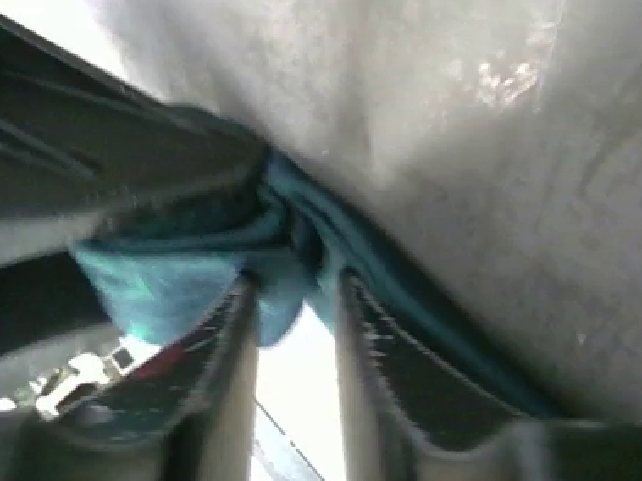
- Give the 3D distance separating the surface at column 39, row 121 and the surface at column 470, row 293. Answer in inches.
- 3.9 in
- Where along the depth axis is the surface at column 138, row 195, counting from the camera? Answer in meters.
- 0.133 m
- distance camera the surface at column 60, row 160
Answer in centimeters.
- 13.5 cm
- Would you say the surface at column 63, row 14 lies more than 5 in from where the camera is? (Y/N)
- Y
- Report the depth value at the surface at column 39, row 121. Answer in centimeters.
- 14.4 cm
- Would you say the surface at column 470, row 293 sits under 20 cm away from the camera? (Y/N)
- Y
